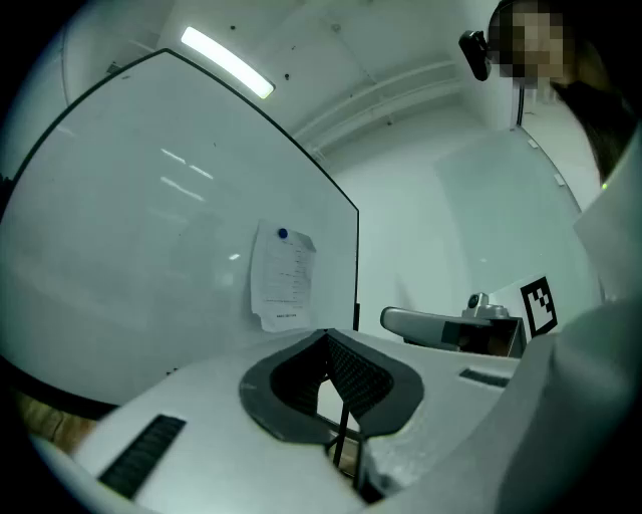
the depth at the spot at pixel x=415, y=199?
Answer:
That's 119.2 centimeters.
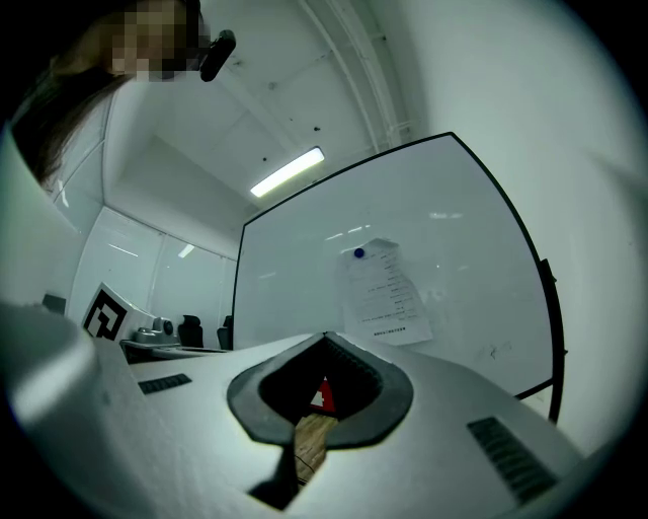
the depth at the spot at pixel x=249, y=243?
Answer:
That's 80.2 centimeters.
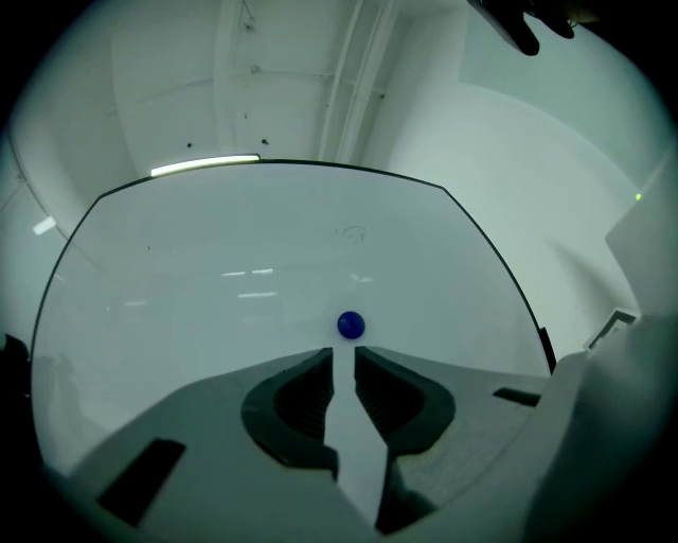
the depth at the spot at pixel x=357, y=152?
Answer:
That's 190.3 centimeters.
